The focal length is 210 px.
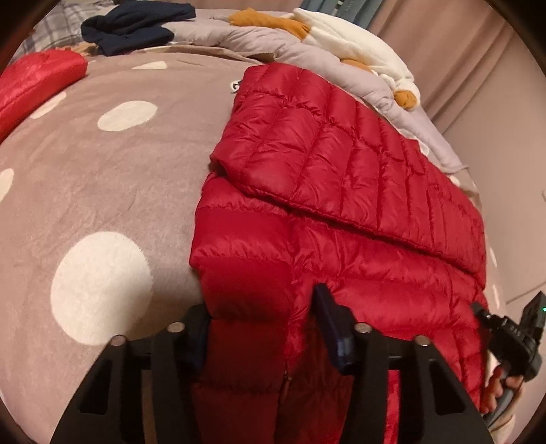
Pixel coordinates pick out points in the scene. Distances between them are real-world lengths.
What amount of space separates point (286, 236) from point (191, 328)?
0.226 feet

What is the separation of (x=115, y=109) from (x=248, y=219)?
8.58 inches

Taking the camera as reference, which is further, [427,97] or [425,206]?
[427,97]

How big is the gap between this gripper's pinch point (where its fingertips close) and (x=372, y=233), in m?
0.079

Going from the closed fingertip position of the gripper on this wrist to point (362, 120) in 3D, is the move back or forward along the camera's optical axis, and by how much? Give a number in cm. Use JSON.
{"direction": "forward", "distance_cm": 3.1}

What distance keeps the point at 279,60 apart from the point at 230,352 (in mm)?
509

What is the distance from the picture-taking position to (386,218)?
13.5 cm

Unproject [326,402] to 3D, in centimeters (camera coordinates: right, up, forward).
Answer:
(2.7, -8.6, 8.0)

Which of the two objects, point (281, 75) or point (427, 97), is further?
point (427, 97)

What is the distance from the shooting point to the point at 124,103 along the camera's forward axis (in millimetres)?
166

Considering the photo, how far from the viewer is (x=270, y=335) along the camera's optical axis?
0.288 feet

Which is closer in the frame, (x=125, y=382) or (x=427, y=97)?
(x=125, y=382)

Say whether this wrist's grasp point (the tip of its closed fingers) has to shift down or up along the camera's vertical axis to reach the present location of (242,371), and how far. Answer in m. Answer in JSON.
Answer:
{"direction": "down", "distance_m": 0.023}

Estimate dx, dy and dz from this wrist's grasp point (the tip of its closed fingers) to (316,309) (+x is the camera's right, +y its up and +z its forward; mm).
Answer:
(22, -2, -31)

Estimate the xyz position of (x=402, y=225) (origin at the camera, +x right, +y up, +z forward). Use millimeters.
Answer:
(99, 7, 139)

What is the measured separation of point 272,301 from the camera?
94 millimetres

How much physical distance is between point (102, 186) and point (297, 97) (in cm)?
16.4

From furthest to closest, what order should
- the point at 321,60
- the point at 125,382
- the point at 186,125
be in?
the point at 321,60, the point at 186,125, the point at 125,382

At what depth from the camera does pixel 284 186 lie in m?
0.116

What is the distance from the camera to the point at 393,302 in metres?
0.119

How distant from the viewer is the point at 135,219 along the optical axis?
0.114 meters

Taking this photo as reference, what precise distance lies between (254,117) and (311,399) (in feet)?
0.561

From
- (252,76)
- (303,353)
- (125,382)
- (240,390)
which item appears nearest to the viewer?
(125,382)

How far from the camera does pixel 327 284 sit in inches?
4.53

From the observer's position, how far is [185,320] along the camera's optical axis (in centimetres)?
8.1

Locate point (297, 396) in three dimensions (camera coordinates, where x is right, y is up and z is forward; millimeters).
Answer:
(12, -80, 81)

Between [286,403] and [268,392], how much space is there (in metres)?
0.018
